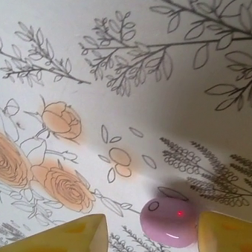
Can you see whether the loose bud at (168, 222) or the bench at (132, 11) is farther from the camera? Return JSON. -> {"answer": "loose bud"}
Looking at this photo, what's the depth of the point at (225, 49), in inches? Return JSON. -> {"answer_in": 2.7}
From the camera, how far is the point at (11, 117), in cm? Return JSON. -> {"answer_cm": 12.6}
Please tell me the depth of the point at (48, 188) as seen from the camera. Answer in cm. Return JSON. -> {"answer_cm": 14.3}
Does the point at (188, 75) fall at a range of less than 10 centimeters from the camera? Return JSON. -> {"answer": true}
